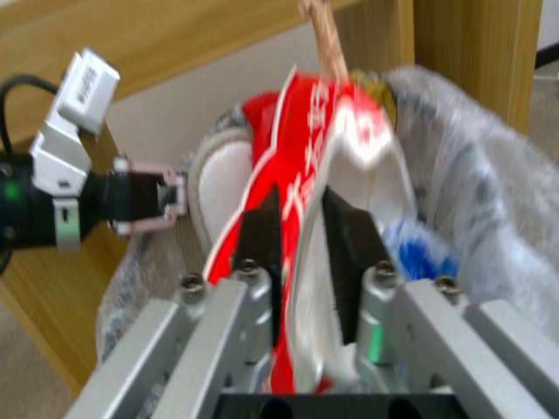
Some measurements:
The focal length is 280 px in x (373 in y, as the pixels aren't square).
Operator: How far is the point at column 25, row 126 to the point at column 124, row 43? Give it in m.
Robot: Straight line: 0.133 meters.
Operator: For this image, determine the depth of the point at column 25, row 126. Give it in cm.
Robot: Around 30.5 centimeters.
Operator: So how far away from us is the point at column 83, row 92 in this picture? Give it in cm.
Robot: Approximately 17.3 centimeters.
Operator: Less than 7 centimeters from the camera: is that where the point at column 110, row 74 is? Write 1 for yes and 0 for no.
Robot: 0
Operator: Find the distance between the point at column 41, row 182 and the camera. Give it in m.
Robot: Its depth is about 0.150 meters.
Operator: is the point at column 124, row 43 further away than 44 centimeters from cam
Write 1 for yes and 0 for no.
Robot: 0
